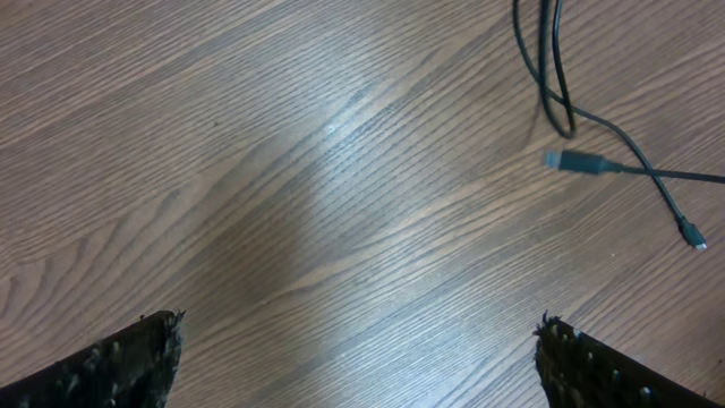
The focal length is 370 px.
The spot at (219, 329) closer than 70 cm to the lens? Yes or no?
yes
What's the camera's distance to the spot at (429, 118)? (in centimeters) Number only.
33.4
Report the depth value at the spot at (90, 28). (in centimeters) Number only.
29.0
